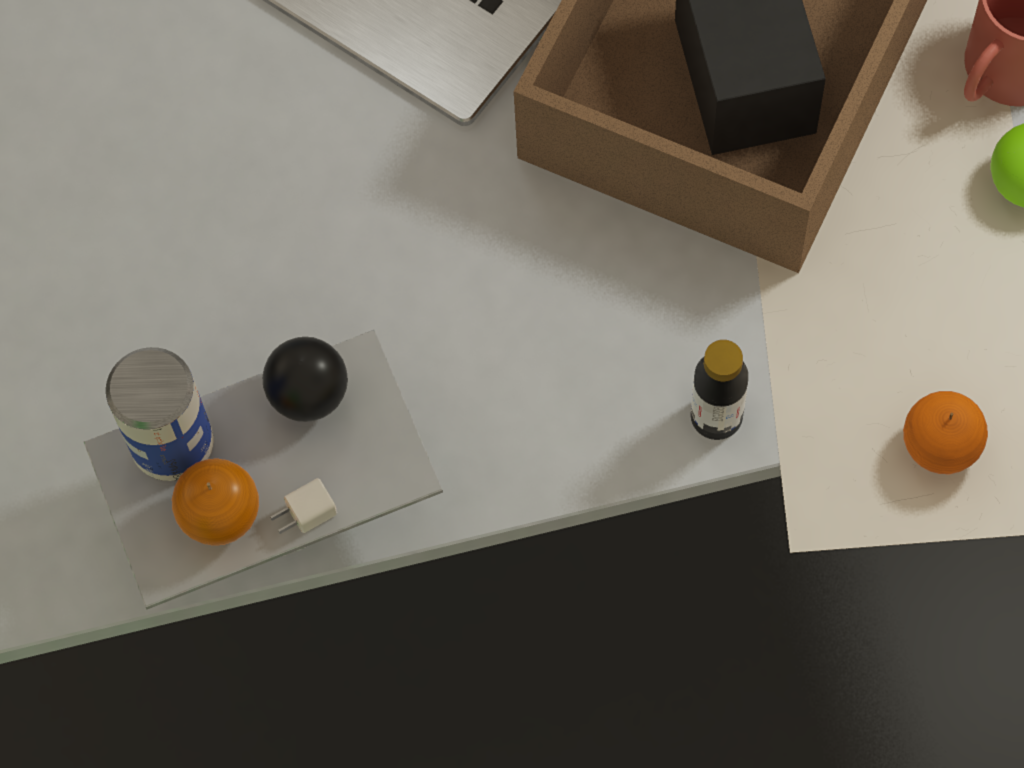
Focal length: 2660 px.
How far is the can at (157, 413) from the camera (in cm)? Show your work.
Physical span: about 6.4 cm
Edge pixels: (121, 431), (199, 395)
Span in the image = sqrt((199 - 121)^2 + (431 - 395)^2) = 86 px
Depth = focal length * physical span / span in the image = 2660 * 6.4 / 86 = 198.0 cm
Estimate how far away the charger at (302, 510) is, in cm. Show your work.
Physical span: about 3.2 cm
Edge pixels: (292, 492), (312, 527)
Span in the image = sqrt((312 - 292)^2 + (527 - 492)^2) = 40 px
Depth = focal length * physical span / span in the image = 2660 * 3.2 / 40 = 212.8 cm
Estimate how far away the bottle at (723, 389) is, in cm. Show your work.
Physical span: about 4.2 cm
Edge pixels: (693, 386), (746, 392)
Span in the image = sqrt((746 - 693)^2 + (392 - 386)^2) = 53 px
Depth = focal length * physical span / span in the image = 2660 * 4.2 / 53 = 210.8 cm
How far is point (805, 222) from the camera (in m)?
2.13
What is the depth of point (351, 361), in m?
2.12
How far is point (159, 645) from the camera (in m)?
2.86
